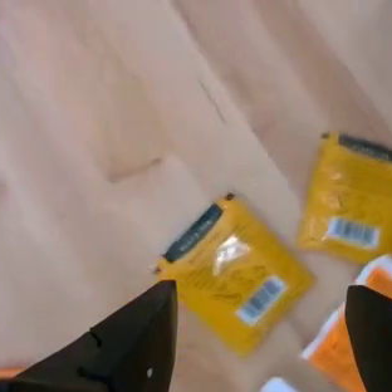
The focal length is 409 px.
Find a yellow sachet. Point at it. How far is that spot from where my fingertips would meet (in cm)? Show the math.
Where the fingertips would meet: pixel (269, 301), depth ~ 11.0 cm
Yellow sachet: pixel (234, 277), depth ~ 23.5 cm
Forward = object depth - fingertip depth = 23.5 - 11.0 = 12.5 cm
Right of the fingertips ~ -0.8 cm
Down from the fingertips ~ 0.8 cm
Total distance = sqrt(forward**2 + right**2 + down**2) = sqrt(12.5**2 + (-0.8)**2 + 0.8**2) = 12.6 cm
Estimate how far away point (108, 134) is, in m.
0.239
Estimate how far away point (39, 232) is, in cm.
22.9
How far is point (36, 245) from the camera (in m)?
0.229
